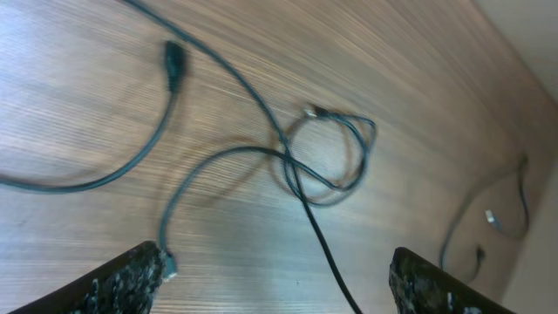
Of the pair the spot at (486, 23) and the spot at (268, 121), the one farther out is the spot at (486, 23).
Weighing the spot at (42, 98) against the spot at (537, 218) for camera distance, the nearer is the spot at (42, 98).
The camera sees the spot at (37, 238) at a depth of 23.1cm.
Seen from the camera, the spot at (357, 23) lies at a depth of 34.0cm.
